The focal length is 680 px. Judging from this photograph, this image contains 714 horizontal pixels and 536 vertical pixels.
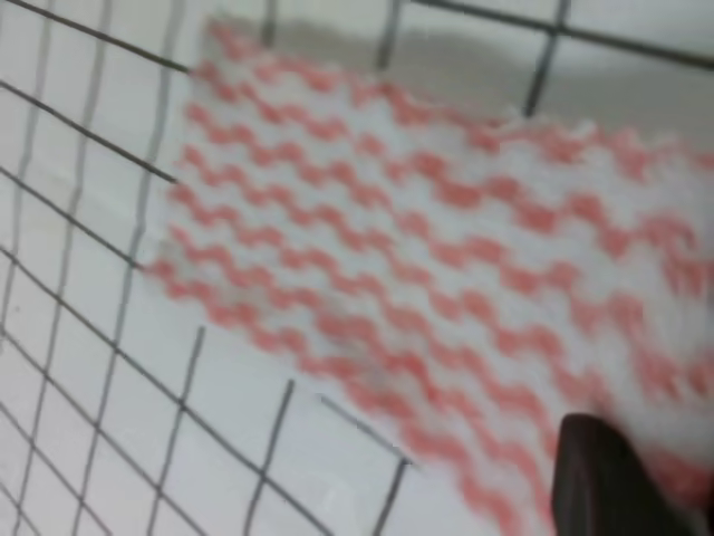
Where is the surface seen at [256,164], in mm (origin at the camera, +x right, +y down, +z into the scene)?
(-27, -38, 210)

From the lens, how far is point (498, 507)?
0.16m

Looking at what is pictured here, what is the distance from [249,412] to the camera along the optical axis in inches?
9.70

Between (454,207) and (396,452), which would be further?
(396,452)

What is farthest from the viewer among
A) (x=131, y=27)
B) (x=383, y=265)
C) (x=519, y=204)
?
(x=131, y=27)

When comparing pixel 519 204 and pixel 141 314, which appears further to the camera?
pixel 141 314

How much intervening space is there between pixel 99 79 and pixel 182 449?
159 mm

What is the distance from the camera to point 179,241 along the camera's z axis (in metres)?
0.24

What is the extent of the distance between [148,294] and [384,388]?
13.5 cm

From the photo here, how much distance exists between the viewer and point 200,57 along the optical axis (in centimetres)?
24.6

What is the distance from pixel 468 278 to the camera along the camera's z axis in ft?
0.54

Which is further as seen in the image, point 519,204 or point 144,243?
point 144,243

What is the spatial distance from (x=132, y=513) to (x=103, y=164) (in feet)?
0.49

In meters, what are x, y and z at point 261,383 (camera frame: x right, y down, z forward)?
(-0.030, 0.034, 0.241)

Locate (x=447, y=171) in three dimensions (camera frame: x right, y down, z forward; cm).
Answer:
(2.6, -2.9, 16.8)

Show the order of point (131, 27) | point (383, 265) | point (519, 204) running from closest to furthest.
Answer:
point (519, 204) → point (383, 265) → point (131, 27)

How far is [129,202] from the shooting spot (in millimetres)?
281

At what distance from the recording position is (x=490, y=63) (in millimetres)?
180

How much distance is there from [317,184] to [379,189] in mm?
22

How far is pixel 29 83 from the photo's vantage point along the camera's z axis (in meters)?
0.33

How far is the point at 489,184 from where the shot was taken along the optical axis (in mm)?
162

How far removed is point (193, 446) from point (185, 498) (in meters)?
0.02

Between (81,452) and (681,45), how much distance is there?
0.29 metres
